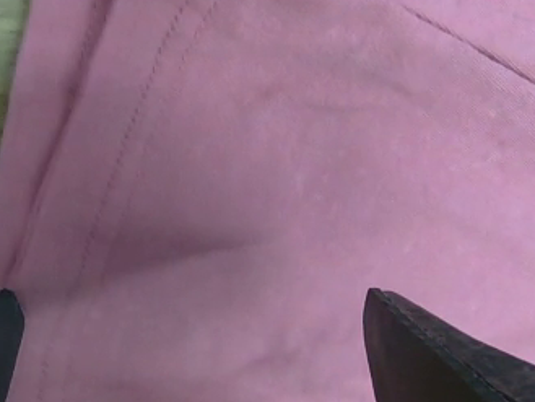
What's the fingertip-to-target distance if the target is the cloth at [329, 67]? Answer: 0.070 m
